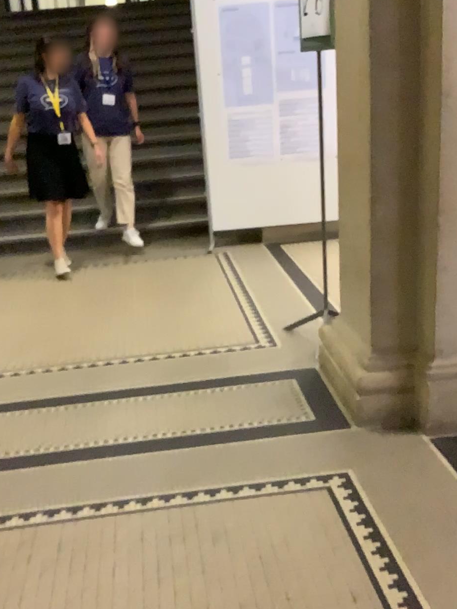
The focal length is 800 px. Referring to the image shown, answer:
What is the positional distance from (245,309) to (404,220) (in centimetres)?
187

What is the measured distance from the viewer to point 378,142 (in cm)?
302

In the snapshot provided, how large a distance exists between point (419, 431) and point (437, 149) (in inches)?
42.3

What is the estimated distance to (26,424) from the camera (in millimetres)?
3432

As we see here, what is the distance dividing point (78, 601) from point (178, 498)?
0.63 m

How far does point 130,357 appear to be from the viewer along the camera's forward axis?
4.15 m

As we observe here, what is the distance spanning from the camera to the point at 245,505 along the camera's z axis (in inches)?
105

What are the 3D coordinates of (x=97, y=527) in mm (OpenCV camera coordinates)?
(-434, 737, 2582)

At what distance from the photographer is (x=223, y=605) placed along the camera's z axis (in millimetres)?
2147

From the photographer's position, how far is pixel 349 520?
2.52m

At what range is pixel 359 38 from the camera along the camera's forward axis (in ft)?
10.2

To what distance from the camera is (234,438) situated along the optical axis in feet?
10.5

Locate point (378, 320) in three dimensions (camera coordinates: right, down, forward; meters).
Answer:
(0.60, 0.06, 3.18)

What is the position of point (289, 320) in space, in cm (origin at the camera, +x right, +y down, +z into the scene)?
(35, 9, 457)

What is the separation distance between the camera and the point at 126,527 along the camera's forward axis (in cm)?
257
